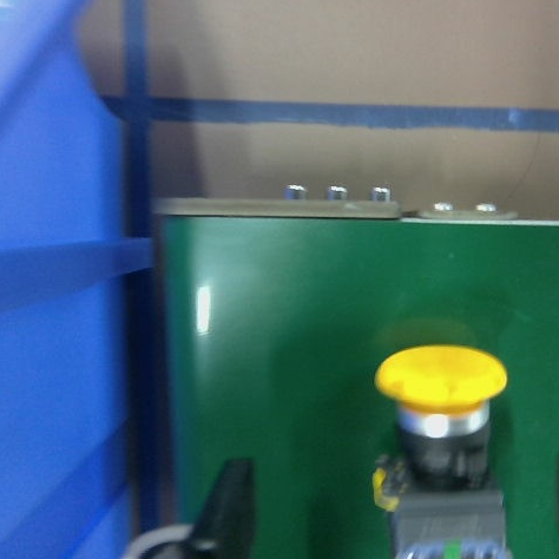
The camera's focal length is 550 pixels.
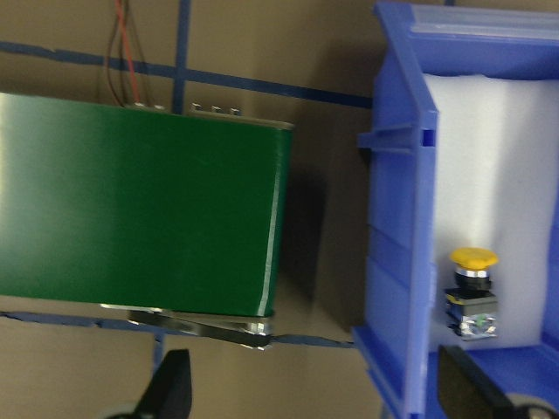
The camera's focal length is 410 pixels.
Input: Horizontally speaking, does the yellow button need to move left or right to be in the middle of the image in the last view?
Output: left
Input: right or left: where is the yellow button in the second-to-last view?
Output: right
